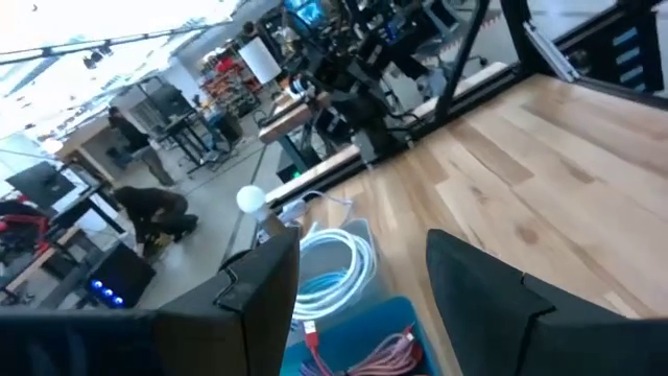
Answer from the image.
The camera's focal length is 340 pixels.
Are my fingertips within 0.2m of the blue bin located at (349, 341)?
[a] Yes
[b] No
b

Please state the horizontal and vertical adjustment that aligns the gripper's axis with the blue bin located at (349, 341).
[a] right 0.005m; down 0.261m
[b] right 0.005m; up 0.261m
a

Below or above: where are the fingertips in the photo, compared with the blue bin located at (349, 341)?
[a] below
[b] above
b

